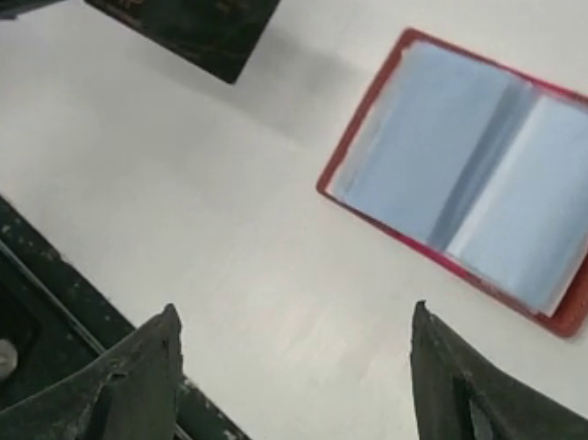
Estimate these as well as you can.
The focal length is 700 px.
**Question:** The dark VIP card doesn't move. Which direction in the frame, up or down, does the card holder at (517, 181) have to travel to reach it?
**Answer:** up

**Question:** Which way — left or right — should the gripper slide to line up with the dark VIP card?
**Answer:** left

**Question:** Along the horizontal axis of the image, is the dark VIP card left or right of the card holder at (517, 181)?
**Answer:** left

